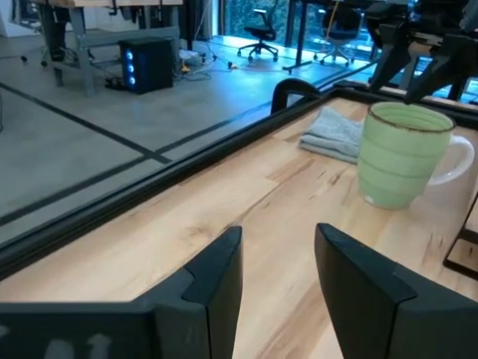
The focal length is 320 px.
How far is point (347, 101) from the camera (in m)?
0.73
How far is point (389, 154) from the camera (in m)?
0.33
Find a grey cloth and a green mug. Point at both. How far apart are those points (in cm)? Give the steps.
Grey cloth: at (330, 139), depth ≈ 49.1 cm
Green mug: at (407, 136), depth ≈ 31.0 cm
Offset in the image plane ≈ 3.7 cm
Depth offset = 49.1 - 31.0 = 18.1 cm
Total distance = √(offset in the image plane² + depth offset²) = √(3.7² + 18.1²) = 18.5 cm
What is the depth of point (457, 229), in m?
0.35
